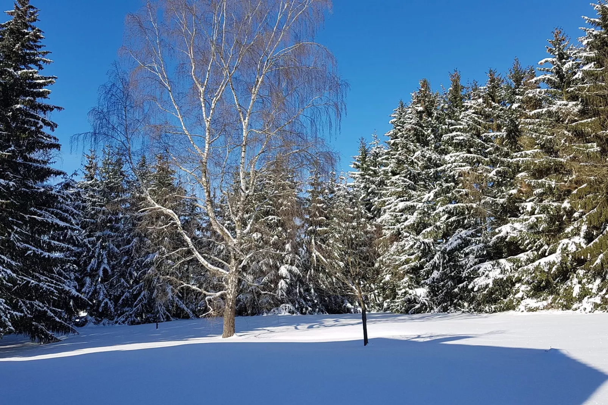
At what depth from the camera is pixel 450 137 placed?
807 inches

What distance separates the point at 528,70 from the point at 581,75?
6450 mm

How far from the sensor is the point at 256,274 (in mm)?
21578

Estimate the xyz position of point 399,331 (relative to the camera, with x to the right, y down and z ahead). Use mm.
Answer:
(3009, 4041, 12359)

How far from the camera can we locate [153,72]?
11523mm

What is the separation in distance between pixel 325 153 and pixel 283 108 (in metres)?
1.82

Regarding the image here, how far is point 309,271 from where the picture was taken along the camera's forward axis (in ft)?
80.7

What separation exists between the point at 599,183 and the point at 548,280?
4.31 m

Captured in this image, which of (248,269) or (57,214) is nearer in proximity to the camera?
(57,214)

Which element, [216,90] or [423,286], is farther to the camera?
[423,286]

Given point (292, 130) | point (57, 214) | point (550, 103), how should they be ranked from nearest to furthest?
point (292, 130), point (57, 214), point (550, 103)

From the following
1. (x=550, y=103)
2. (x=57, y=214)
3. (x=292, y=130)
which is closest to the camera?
(x=292, y=130)

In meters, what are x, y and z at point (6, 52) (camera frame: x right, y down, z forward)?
(-9.86, -4.96, 13.05)

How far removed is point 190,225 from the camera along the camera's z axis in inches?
469

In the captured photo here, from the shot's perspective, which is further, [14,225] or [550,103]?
[550,103]

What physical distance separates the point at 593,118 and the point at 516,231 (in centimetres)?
517

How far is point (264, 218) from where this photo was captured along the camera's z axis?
14.4m

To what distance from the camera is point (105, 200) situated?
78.8 ft

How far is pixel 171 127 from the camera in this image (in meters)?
11.0

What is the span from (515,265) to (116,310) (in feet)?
72.0

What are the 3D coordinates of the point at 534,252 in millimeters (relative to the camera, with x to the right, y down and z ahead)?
(9550, 2079, 16344)

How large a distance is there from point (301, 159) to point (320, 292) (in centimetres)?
1608

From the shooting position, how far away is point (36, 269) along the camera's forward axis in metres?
12.6
